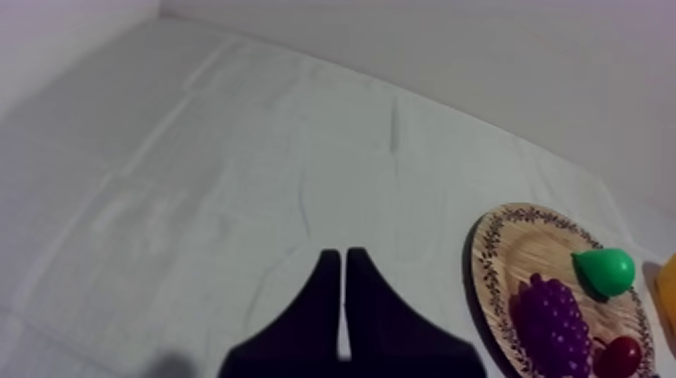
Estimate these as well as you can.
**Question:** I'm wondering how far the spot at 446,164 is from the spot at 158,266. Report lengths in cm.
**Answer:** 39.5 cm

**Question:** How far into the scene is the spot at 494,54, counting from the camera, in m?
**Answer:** 0.595 m

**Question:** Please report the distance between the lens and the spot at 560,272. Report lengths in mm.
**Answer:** 425 mm

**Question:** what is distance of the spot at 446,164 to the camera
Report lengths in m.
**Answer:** 0.532 m

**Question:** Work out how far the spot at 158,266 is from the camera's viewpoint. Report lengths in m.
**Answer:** 0.306 m

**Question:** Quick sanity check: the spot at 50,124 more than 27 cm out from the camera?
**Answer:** Yep

